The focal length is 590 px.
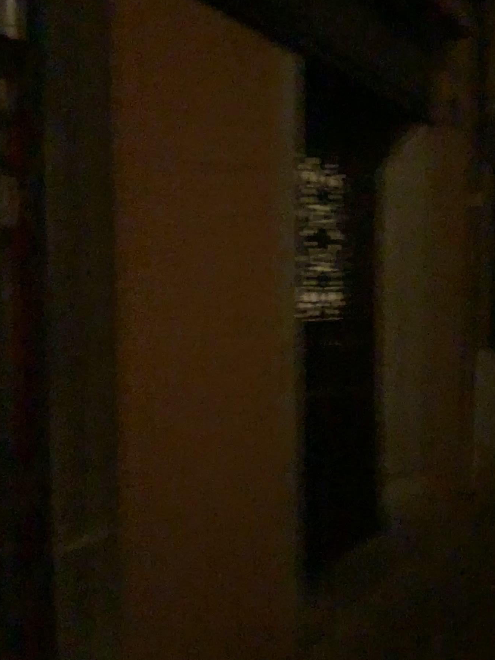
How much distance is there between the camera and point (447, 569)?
2672 mm

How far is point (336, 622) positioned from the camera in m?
2.22

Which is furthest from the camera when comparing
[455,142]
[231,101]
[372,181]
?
[455,142]

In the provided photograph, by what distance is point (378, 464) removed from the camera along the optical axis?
9.43 feet

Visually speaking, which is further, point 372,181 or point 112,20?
point 372,181

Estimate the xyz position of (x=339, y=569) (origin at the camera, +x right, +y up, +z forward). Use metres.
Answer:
(0.38, -0.99, 2.46)

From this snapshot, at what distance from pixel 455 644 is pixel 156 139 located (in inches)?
79.6

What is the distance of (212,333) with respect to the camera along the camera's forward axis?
1.63 m

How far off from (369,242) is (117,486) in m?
1.80

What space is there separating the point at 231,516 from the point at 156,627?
1.17 ft

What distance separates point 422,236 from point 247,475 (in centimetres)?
162

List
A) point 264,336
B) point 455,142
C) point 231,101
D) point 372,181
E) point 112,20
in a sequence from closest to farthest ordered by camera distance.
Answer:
point 112,20, point 231,101, point 264,336, point 372,181, point 455,142

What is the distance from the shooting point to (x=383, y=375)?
2882 mm

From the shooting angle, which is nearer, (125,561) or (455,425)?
(125,561)

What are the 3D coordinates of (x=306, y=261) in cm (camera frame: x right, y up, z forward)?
(20, 23, 202)

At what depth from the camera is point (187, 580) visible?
1.59 meters

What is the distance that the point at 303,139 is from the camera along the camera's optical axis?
79.2 inches

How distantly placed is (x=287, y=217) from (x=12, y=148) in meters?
0.90

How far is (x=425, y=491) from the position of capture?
2930 mm

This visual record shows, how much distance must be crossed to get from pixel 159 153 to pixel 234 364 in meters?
0.62

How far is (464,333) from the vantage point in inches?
120

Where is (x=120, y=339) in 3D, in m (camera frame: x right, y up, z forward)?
(-0.29, -0.02, 1.38)
